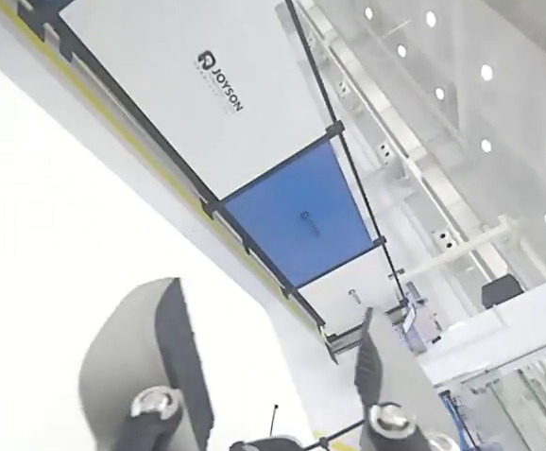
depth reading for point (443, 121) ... 5.5 metres
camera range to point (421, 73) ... 5.6 metres
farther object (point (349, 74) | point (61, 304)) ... Point (349, 74)
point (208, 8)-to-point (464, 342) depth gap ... 1.3 metres
